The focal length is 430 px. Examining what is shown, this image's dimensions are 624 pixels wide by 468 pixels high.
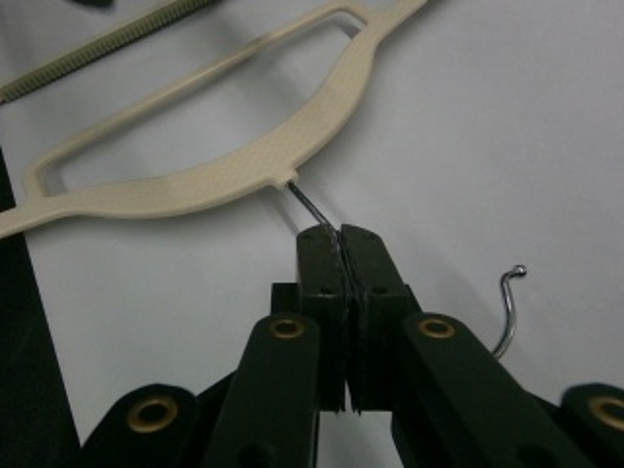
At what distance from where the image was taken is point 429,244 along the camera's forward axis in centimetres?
14.0

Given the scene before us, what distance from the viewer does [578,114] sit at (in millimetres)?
162

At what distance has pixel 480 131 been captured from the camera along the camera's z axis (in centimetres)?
16.0

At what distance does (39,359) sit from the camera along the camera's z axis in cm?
19.6

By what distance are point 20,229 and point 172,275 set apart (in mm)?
60

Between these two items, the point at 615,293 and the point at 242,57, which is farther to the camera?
the point at 242,57

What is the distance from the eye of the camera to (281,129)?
155 mm

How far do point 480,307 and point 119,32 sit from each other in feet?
0.625

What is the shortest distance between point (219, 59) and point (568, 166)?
0.143 metres

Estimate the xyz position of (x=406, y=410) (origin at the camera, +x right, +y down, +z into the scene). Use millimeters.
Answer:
(15, 29, 70)

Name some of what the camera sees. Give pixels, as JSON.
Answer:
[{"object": "cream plastic clothes hanger", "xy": [207, 180]}]

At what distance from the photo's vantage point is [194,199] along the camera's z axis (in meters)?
0.144

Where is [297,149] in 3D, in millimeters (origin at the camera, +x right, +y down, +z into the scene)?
(-5, -30, 150)

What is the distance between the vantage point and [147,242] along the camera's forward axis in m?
0.145

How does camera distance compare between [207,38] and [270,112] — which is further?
[207,38]

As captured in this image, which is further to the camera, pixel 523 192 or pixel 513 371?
pixel 523 192

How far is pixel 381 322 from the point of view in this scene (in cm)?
7.2

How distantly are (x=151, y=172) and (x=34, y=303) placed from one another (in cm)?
11.0
